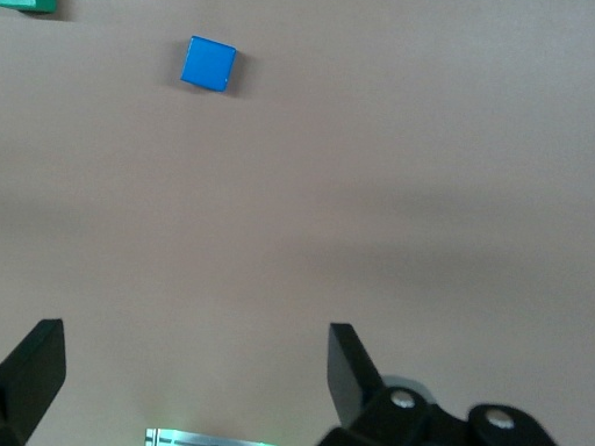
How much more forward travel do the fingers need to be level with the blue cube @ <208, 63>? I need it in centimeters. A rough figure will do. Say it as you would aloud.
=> thirty-four centimetres
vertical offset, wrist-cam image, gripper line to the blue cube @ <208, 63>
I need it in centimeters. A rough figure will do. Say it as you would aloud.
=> up fourteen centimetres
